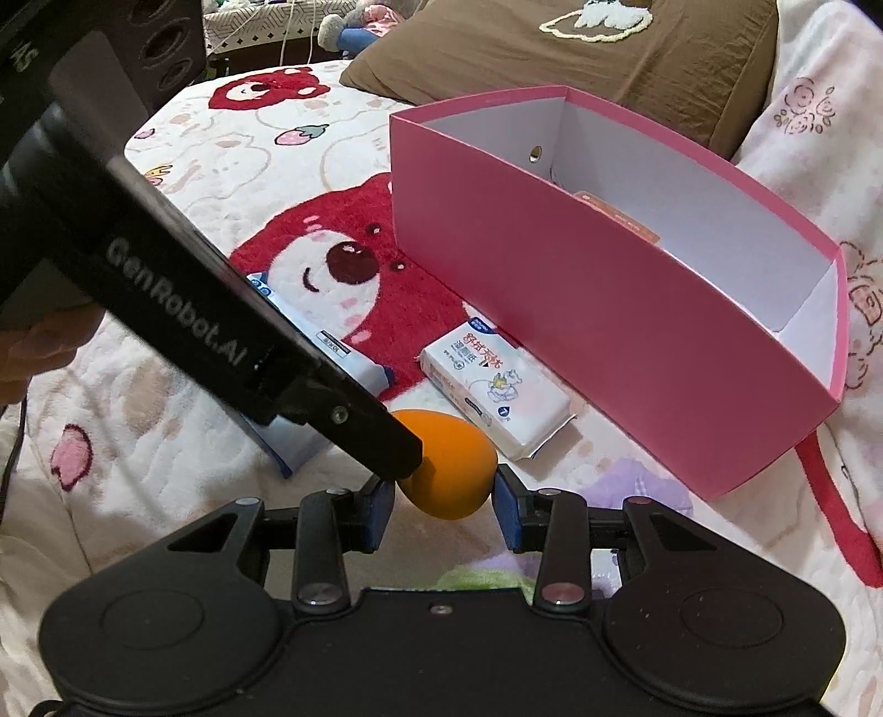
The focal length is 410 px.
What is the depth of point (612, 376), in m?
0.204
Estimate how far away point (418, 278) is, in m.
0.279
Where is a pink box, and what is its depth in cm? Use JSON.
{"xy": [706, 340], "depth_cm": 14.7}
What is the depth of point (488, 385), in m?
0.213
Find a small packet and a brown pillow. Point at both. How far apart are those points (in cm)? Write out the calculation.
Small packet: at (483, 374), depth: about 21.7 cm
Brown pillow: at (679, 80), depth: about 26.2 cm
Offset across the image: about 34.8 cm
Depth offset = 26.2 - 21.7 = 4.5 cm
Distance = sqrt(offset across the image^2 + depth offset^2) = sqrt(34.8^2 + 4.5^2) = 35.1 cm
